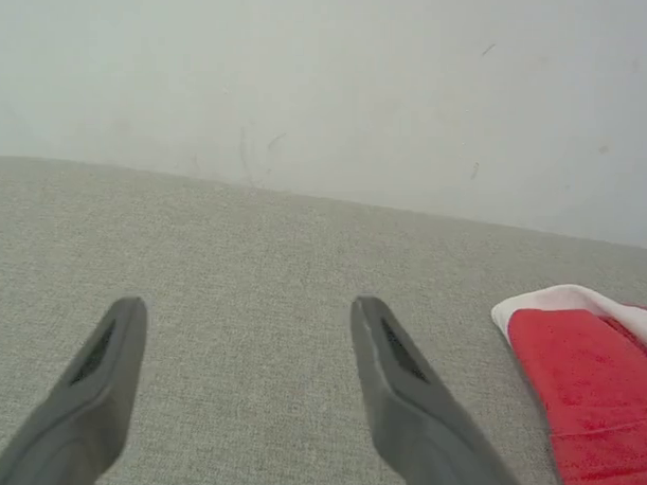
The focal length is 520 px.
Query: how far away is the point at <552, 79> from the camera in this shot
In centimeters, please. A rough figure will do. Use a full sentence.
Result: From the viewpoint of this photo, the point at <552, 79> is 57cm away.
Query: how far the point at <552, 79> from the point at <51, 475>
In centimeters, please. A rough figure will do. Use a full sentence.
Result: The 3D distance between the point at <552, 79> and the point at <51, 475> comes to 61cm.
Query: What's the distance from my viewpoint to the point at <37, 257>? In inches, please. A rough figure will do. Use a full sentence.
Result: In camera coordinates, the point at <37, 257> has a depth of 12in.
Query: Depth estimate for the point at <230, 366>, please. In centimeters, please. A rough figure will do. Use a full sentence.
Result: The point at <230, 366> has a depth from the camera of 25cm.
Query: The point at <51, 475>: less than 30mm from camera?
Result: no
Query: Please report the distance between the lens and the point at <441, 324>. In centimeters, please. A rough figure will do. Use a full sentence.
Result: The z-distance from the camera to the point at <441, 324> is 31cm.
